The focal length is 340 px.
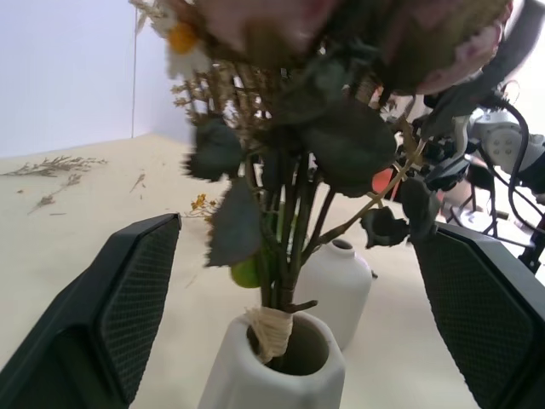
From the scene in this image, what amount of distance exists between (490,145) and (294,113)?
1.280 feet

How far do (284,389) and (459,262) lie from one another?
0.07 m

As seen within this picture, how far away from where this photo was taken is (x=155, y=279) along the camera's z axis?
8.2cm

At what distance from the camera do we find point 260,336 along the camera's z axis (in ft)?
0.41

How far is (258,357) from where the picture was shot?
121mm

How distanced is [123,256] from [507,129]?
0.44 metres

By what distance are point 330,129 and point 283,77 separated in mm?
20

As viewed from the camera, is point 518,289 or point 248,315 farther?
point 248,315

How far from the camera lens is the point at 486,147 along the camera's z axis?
0.39m

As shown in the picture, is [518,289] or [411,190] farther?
[411,190]

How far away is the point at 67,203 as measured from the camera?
1.505ft

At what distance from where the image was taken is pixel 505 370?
63 millimetres

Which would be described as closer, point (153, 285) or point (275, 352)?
point (153, 285)

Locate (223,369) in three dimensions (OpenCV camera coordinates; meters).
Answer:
(-0.018, 0.060, 0.123)

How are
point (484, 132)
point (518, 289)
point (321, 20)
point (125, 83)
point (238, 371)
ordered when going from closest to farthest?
point (518, 289) < point (321, 20) < point (238, 371) < point (484, 132) < point (125, 83)

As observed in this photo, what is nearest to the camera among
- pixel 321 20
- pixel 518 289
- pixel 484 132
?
pixel 518 289

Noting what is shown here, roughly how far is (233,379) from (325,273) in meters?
0.18

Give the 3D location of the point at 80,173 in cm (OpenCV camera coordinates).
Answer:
(-32.1, -5.4, 56.1)

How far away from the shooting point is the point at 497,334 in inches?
2.55

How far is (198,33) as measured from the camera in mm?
97

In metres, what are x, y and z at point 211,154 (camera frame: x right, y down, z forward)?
(-0.017, -0.015, 0.098)

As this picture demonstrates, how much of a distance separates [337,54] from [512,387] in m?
0.08

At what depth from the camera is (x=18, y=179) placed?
1.621ft
